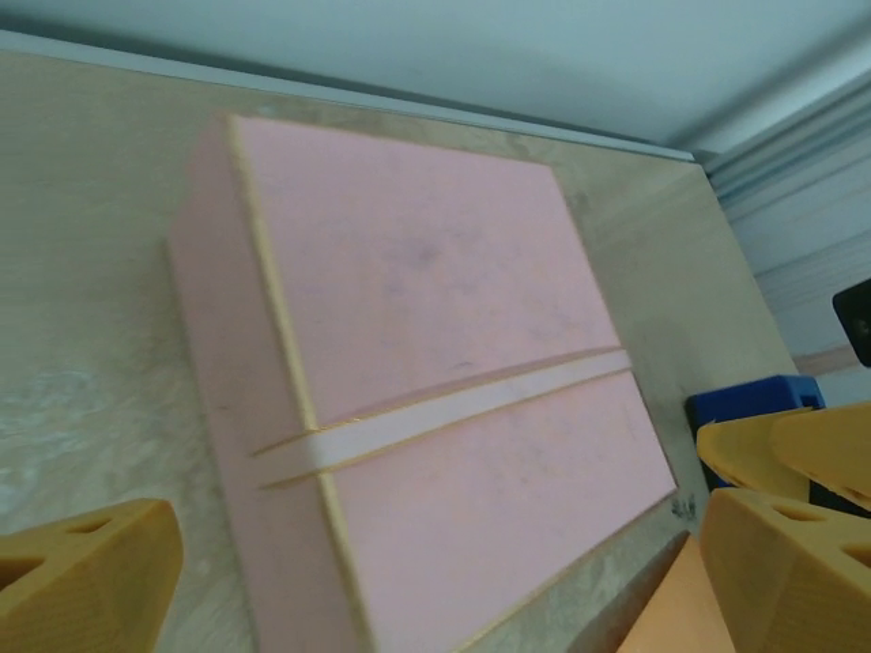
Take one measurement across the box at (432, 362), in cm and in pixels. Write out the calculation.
Actual size ≈ 15.5 cm
Opposite edges: (207, 415), (610, 321)
Size in pixels = √((610 − 207)² + (415 − 321)²) = 414 px
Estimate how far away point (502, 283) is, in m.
0.184
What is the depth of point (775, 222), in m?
0.615
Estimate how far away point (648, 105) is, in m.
0.518
